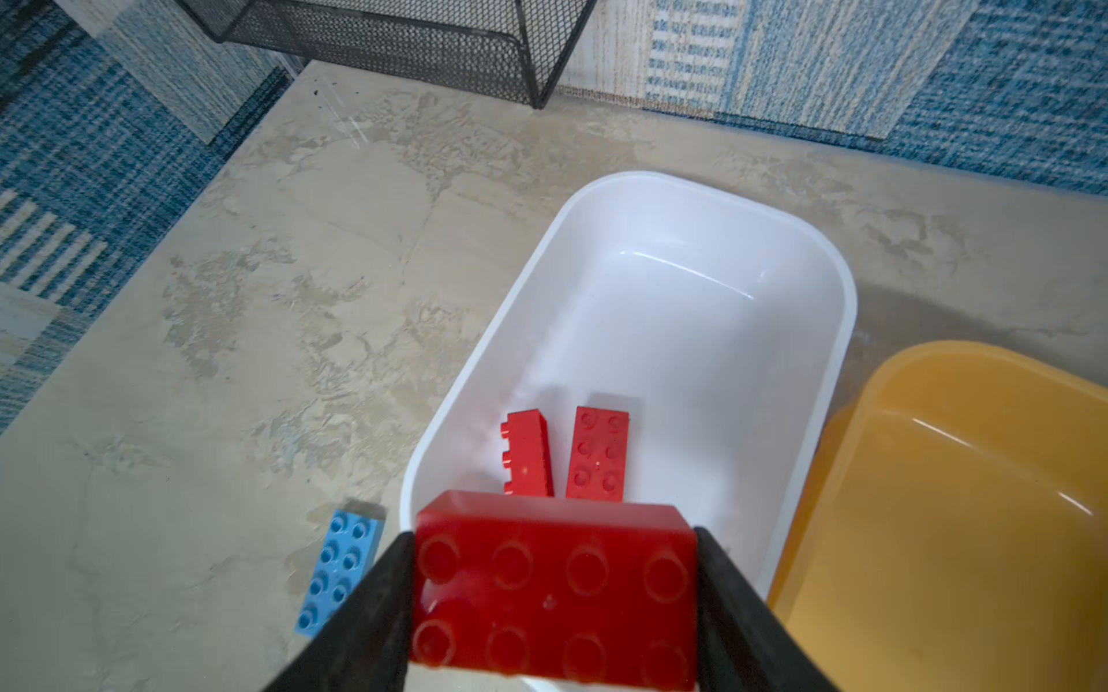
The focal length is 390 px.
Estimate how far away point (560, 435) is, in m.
0.250
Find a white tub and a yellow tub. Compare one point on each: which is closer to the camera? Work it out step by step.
White tub: pixel (678, 308), depth ~ 26.9 cm
Yellow tub: pixel (940, 585), depth ~ 19.5 cm
Comparison: 19.5 < 26.9
Answer: yellow tub
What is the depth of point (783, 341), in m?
0.234
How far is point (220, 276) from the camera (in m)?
0.351
